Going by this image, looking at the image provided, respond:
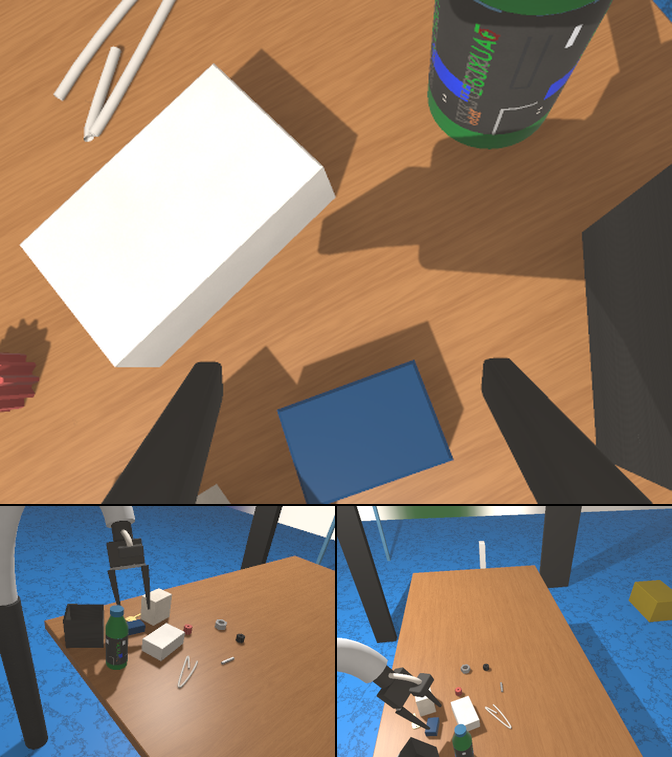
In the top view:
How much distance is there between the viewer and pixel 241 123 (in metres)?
0.204

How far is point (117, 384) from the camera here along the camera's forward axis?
0.229 metres

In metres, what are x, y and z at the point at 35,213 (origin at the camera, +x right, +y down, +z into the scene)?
(-0.140, -0.018, 0.250)

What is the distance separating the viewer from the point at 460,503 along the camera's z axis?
205mm

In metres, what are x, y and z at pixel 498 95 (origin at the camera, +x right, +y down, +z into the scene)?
(0.055, -0.053, 0.186)

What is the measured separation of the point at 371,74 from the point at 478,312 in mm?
113

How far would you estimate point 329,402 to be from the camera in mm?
194

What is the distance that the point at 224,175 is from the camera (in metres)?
0.200

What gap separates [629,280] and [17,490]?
0.805 feet

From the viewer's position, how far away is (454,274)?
22.2cm

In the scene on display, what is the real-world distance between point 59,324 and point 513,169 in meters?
0.206

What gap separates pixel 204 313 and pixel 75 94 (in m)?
0.132

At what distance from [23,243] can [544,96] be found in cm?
19.8

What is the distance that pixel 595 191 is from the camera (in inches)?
8.73

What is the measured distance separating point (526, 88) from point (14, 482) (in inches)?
9.85

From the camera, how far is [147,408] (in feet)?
0.739

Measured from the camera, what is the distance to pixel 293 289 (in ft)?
0.749

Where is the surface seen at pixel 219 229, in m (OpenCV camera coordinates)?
(-0.042, -0.008, 0.196)
